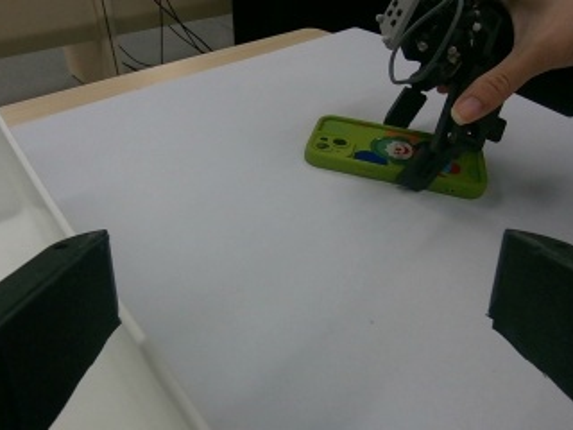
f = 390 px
Which lies at a shorter distance from the camera: point column 317, row 58 or the case located at column 359, row 149?
the case located at column 359, row 149
Is it point column 529, row 248 or point column 181, row 266 that's closer to the camera?
point column 529, row 248
i need the depth for point column 477, row 335
0.224 m
If I'm looking through this camera, how far away is point column 518, row 378?
0.206 m
What is the true 3D distance from the case located at column 359, row 149 to point column 477, row 335?
0.181 m
Tell me how far it is between point column 529, row 248 and point column 181, row 266.
0.202 m
